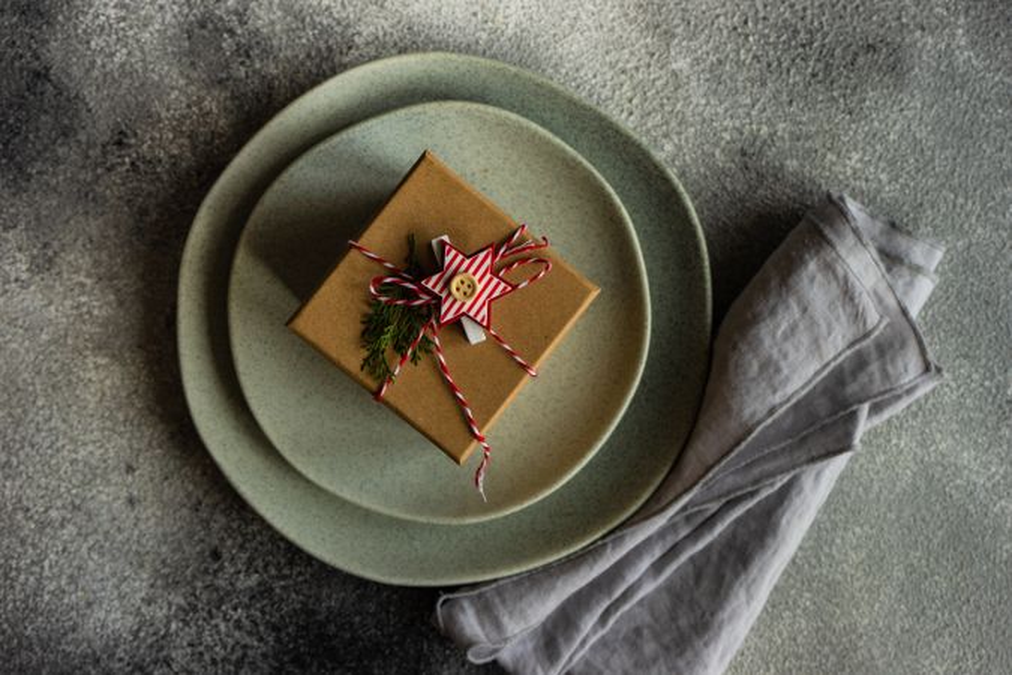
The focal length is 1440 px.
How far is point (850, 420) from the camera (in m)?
0.726
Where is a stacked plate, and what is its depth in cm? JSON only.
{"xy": [368, 446], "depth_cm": 71.4}
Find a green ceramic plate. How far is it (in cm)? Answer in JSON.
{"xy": [564, 504], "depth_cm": 72.6}
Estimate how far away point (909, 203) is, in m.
0.780
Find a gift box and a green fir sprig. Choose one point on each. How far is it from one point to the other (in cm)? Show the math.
Gift box: pixel (465, 359), depth ≈ 67.7 cm
Green fir sprig: pixel (395, 324), depth ≈ 66.6 cm
Difference across the image ≈ 3.6 cm
Depth difference = 67.7 − 66.6 = 1.1 cm
Straight-line distance = √(difference across the image² + depth difference²) = √(3.6² + 1.1²) = 3.8 cm
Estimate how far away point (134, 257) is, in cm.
73.6
